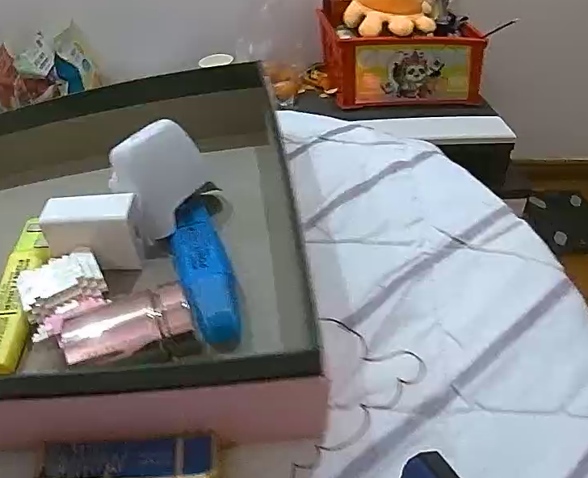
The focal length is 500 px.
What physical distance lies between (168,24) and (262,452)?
1081 mm

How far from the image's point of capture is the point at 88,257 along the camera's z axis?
0.239m

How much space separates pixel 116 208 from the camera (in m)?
0.239

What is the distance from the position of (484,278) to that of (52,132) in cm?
30.1

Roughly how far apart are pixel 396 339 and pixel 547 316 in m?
0.085

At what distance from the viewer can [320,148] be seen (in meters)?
0.340

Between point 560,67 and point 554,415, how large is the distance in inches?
53.73

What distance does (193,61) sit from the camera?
1.129 metres

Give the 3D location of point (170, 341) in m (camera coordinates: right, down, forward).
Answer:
(-0.046, 0.038, 0.179)

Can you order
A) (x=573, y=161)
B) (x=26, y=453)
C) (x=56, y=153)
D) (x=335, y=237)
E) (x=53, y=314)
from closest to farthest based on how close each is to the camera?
(x=26, y=453)
(x=53, y=314)
(x=335, y=237)
(x=56, y=153)
(x=573, y=161)

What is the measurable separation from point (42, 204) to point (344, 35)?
2.640 ft

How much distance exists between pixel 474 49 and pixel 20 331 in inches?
39.40

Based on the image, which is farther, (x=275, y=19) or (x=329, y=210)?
(x=275, y=19)

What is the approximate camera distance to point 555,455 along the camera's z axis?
17.8 centimetres

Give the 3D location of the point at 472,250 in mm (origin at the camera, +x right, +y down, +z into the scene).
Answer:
(99, 4, 265)

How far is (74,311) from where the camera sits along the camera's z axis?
0.215 metres

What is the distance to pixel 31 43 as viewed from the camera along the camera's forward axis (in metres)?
1.015

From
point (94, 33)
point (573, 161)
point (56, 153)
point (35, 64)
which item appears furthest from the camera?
point (573, 161)

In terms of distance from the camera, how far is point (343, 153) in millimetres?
334

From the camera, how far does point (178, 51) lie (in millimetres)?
1105

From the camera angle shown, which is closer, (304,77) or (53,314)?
(53,314)

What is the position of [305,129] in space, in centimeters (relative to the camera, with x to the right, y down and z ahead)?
(1.0, -8.1, 36.5)
